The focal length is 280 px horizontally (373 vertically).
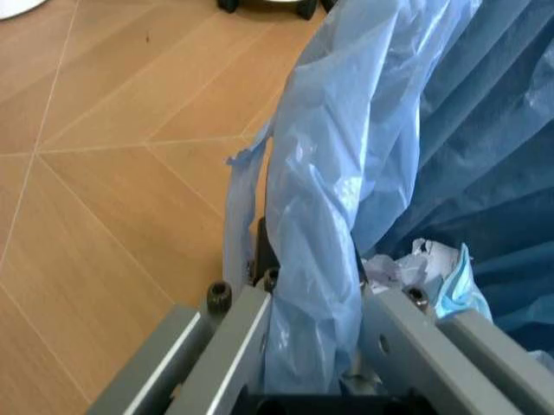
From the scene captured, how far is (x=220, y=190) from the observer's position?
0.53 metres

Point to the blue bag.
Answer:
(390, 129)
